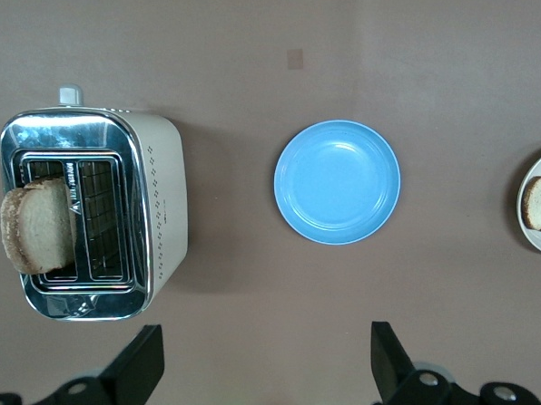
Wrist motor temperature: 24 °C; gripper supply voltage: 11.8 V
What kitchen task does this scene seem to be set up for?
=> making toast
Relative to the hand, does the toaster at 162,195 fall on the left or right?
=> left
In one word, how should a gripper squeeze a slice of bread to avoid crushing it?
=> gently
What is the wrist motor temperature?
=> 24 °C
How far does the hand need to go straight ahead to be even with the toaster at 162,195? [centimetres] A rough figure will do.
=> 28 cm
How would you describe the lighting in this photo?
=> soft and fairly even
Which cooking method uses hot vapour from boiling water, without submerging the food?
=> steaming
